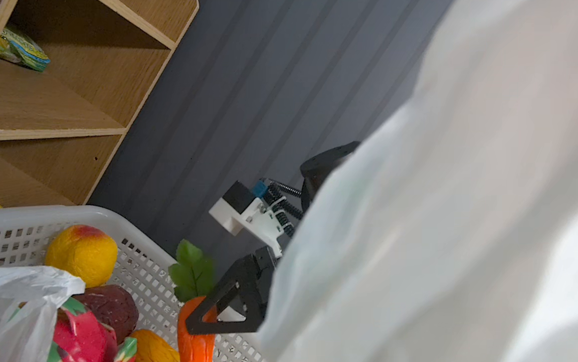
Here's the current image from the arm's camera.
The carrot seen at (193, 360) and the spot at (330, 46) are 0.514 m apart.
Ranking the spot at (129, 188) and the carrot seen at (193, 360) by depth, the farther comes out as the spot at (129, 188).
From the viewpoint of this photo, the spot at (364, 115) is 0.638 m away.
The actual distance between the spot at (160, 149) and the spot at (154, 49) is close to 0.158 m.
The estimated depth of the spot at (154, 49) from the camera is 0.581 m.
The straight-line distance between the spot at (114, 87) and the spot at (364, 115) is 0.417 m.
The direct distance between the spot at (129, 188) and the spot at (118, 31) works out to 0.244 m.
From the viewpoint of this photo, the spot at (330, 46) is 0.622 m away.
